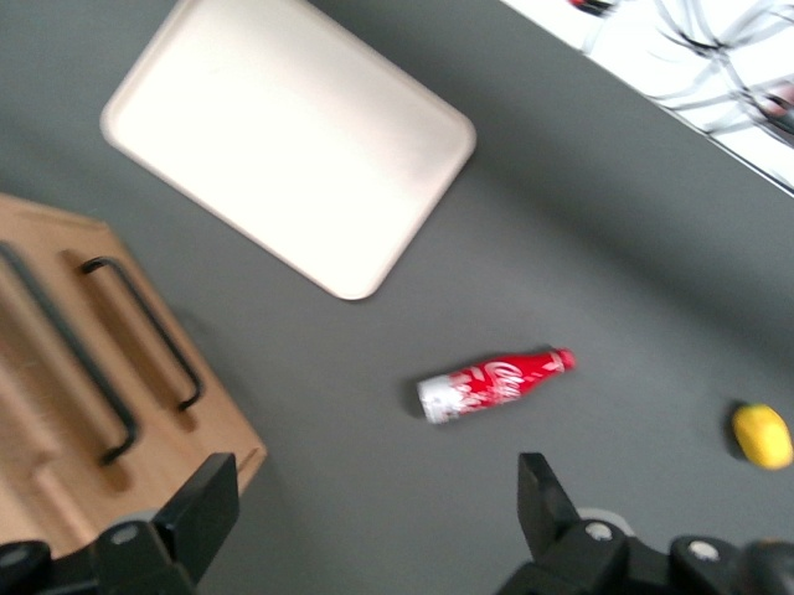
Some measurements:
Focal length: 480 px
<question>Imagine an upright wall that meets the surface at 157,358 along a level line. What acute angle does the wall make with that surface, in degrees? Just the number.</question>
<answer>8</answer>
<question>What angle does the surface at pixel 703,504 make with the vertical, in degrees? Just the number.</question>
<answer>90</answer>
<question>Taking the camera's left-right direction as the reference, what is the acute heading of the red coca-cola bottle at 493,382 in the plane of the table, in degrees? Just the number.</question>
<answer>17</answer>
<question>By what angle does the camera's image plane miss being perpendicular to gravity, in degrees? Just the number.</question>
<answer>4</answer>
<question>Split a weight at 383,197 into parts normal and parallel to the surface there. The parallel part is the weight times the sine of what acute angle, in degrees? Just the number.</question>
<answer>0</answer>
